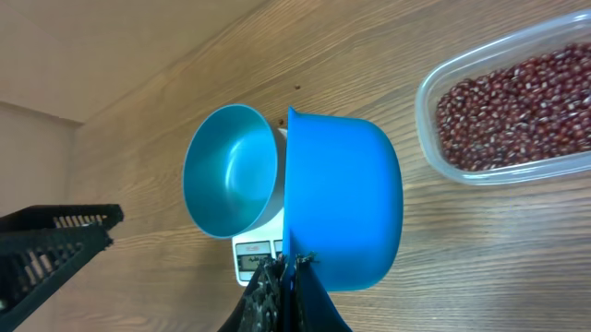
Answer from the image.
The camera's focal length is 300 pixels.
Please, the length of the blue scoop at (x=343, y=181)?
Around 6.5 centimeters.
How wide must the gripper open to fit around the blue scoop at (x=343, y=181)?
Around 4.2 centimeters.
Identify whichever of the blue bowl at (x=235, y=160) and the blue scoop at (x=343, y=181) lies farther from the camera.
The blue bowl.
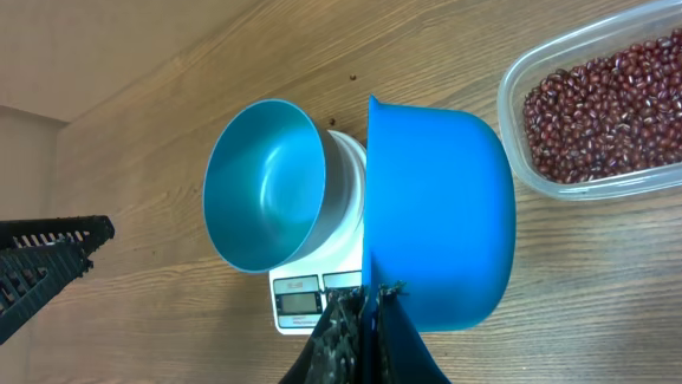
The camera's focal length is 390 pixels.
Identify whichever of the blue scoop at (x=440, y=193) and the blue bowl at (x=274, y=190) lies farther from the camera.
The blue bowl.
